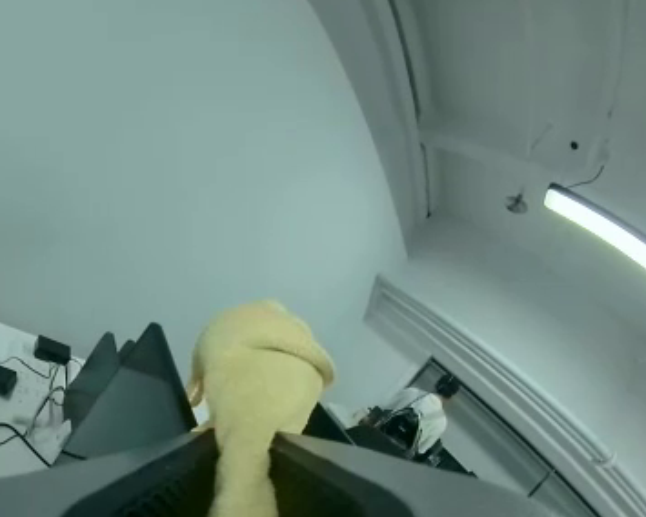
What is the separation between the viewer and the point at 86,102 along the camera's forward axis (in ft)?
2.468

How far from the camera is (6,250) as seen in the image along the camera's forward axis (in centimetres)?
64.5

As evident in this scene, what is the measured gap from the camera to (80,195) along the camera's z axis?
0.853 metres

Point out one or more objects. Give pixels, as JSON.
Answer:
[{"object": "cloth", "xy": [248, 386]}]

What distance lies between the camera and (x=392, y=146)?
8.836ft

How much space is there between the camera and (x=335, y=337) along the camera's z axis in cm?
315.1

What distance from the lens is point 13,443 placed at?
21.8 centimetres

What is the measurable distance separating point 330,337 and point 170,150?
8.301 feet

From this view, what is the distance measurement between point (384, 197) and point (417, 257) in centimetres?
123.7

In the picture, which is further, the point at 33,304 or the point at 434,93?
the point at 434,93

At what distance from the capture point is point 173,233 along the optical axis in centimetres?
126.2

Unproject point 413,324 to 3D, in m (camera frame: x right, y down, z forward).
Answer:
(1.101, 0.758, 3.278)

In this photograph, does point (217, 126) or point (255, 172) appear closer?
point (217, 126)

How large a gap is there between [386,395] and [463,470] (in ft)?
3.793

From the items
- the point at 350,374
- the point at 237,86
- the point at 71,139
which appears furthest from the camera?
the point at 350,374

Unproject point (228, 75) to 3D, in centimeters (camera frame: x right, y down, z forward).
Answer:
(-39.3, -89.1, 115.8)

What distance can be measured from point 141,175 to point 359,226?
1814 millimetres

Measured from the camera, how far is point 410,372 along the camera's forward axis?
306.9 centimetres
